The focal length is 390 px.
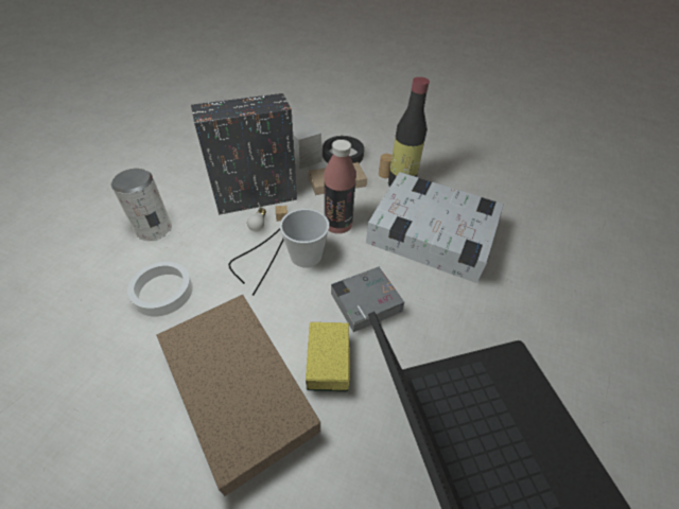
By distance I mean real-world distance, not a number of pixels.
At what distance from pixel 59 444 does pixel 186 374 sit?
17.1 cm

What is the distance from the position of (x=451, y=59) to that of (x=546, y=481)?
127.5cm

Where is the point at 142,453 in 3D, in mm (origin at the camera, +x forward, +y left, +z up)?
(489, 247, -250)

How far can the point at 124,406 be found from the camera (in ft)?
1.726

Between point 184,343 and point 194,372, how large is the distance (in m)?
0.051

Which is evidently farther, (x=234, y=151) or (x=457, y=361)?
(x=234, y=151)

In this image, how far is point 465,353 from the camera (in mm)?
583

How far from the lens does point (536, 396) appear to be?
1.781 feet

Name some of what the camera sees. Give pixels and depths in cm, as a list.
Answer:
- box (435, 226): 69.8 cm
- sponge (328, 356): 54.4 cm
- bottle (340, 189): 67.4 cm

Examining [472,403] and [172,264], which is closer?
[472,403]

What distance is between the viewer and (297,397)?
504mm

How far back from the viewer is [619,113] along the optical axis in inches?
43.82

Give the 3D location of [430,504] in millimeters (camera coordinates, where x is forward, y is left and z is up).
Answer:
(463, -108, -297)

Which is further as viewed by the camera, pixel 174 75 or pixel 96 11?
pixel 96 11

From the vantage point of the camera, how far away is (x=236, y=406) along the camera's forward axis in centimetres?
49.3

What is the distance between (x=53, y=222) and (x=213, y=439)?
0.568m

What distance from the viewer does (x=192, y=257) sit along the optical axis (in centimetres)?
70.5

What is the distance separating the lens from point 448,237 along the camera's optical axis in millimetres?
681
